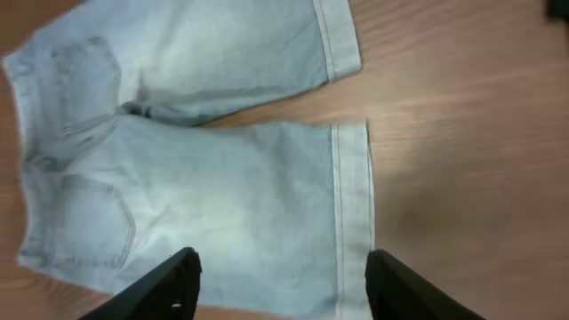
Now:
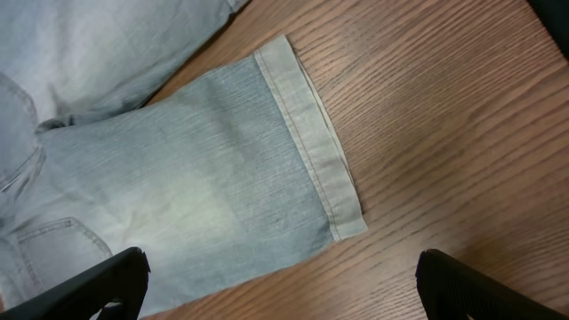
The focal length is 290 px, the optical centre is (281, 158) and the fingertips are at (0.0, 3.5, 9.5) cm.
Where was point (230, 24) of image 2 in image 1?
[320, 88]
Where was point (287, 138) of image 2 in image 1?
[330, 210]
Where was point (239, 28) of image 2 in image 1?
[326, 93]
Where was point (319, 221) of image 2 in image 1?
[329, 294]
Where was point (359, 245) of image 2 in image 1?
out of view
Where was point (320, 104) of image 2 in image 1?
[371, 194]
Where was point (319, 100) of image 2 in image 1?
[372, 190]
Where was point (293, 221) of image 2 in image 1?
[306, 284]
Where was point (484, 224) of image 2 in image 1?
out of view
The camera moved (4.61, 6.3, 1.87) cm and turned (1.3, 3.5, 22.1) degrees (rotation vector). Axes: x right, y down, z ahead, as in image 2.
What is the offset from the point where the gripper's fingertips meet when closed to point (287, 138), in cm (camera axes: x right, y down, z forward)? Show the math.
In image 1: (330, 210)
Lens distortion: small
With the camera's turn undone = (330, 210) rotated by (-1.3, -3.5, -22.1) degrees = (330, 197)
Disparity in y = 197 − 138 = 59 px
Pixels from centre = 197 − 158 = 39 px
Depth = (focal length × move down − pixels from centre × move ahead) / disparity = (290 × 6.3 − 39 × 1.87) / 59 = (1827 − 72.93) / 59 = 1754.07 / 59 = 29.7 cm
Right of the camera = (x − centre x) × depth / focal length = (287 − 281) × 29.7 / 290 = 0.6 cm
Down from the camera = (y − centre y) × depth / focal length = (138 − 158) × 29.7 / 290 = -2.0 cm
From the fingertips = (right, down, depth) − fingertips = (0.6, -2.0, 29.7) − (0.0, 3.5, 9.5) = (0.6, -5.5, 20.2) cm
Between the fingers? no
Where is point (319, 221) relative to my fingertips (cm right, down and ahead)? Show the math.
In image 1: (329, 294)
Lens distortion: small
With the camera's turn undone = (329, 294) rotated by (-1.3, -3.5, -22.1) degrees = (360, 275)
Disparity in y = 275 − 221 = 54 px
Pixels from centre = 275 − 158 = 117 px
Depth = (focal length × move down − pixels from centre × move ahead) / disparity = (290 × 6.3 − 117 × 1.87) / 54 = (1827 − 218.79) / 54 = 1608.21 / 54 = 29.8 cm
Right of the camera = (x − centre x) × depth / focal length = (319 − 281) × 29.8 / 290 = 3.9 cm
Down from the camera = (y − centre y) × depth / focal length = (221 − 158) × 29.8 / 290 = 6.5 cm
From the fingertips = (right, down, depth) − fingertips = (3.9, 6.5, 29.8) − (0.0, 3.5, 9.5) = (3.9, 3.0, 20.3) cm
Between the fingers? no
